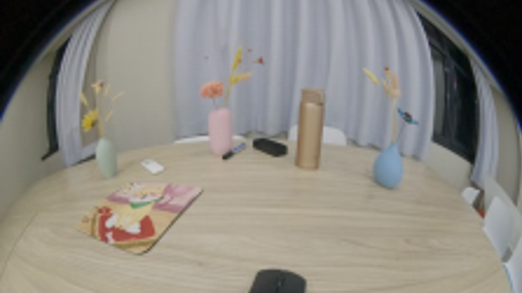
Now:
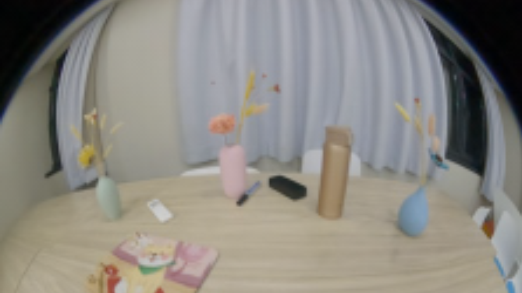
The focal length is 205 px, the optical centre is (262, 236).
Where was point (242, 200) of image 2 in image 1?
[227, 155]
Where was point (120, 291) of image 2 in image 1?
[110, 223]
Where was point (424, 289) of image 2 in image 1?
[400, 227]
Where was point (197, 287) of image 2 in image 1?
[181, 212]
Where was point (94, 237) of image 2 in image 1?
[90, 192]
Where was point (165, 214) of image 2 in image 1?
[157, 167]
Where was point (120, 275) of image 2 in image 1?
[112, 212]
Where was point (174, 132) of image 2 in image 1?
[168, 109]
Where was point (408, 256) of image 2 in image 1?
[383, 201]
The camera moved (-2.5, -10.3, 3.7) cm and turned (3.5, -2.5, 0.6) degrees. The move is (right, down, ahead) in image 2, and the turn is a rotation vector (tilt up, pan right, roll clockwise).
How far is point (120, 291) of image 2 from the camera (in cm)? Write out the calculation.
In image 1: (110, 223)
Lens distortion: too large to triangulate
Depth by eye ≈ 29.5 cm
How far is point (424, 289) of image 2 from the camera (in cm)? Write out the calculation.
In image 1: (400, 227)
Lens distortion: too large to triangulate
Depth by eye ≈ 28.9 cm
